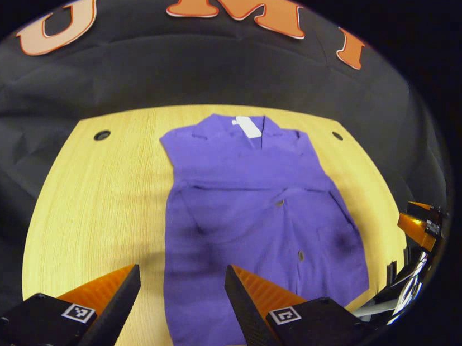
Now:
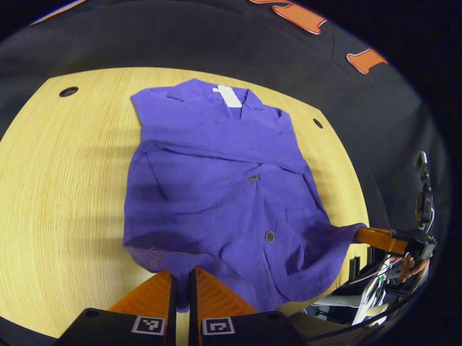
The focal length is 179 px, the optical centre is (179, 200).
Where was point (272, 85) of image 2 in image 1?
[286, 106]
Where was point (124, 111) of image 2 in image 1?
[156, 154]
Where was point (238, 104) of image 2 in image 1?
[257, 133]
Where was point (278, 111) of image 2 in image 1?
[296, 132]
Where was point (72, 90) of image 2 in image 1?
[105, 133]
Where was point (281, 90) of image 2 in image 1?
[296, 109]
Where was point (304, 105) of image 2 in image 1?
[321, 119]
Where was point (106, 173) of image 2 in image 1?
[147, 211]
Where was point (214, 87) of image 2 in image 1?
[233, 120]
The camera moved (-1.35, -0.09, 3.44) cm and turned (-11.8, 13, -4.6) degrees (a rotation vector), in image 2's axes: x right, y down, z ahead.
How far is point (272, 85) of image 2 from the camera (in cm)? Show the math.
Match in image 1: (286, 106)
Lens distortion: too large to triangulate
Depth ≈ 47.3 cm
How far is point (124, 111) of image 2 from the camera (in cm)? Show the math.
Match in image 1: (156, 154)
Lens distortion: too large to triangulate
Depth ≈ 33.6 cm
